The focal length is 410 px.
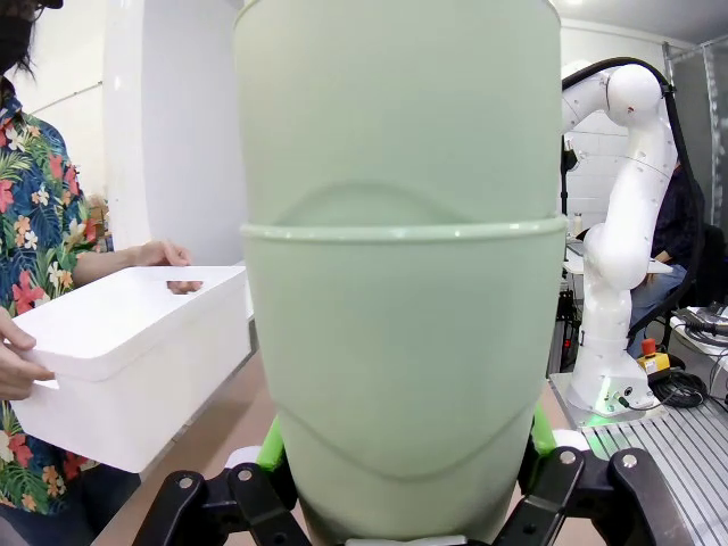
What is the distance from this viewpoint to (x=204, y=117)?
2.31m

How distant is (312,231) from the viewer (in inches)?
2.67

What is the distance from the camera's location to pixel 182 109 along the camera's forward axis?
2066mm

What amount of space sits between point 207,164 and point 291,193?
2.60 m

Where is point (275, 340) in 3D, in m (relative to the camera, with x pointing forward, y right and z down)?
(0.081, -0.018, 0.012)

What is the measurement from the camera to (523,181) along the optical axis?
66 mm

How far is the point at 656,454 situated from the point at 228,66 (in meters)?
3.15

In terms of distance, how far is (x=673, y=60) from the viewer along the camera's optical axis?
303.5cm

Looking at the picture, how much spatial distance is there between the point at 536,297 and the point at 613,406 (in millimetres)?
907

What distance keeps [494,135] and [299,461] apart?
0.265 feet

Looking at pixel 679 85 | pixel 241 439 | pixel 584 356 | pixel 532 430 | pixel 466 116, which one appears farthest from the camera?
pixel 679 85

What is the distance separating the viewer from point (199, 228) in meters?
2.29

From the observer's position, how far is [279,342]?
0.08m

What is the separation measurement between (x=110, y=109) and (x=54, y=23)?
5.538 feet

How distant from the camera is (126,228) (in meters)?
1.86

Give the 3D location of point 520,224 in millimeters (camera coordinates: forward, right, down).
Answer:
(67, 26, -10)

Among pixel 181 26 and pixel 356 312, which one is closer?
pixel 356 312

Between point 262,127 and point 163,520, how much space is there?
8.5 cm

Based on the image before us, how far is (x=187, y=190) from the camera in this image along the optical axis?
2154 millimetres

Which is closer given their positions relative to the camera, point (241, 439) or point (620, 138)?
point (241, 439)

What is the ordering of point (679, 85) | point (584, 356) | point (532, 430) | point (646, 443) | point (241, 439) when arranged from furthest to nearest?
point (679, 85) → point (584, 356) → point (646, 443) → point (241, 439) → point (532, 430)

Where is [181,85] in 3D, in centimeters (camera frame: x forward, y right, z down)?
(203.8, -107.3, -113.9)

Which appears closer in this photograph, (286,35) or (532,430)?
(286,35)
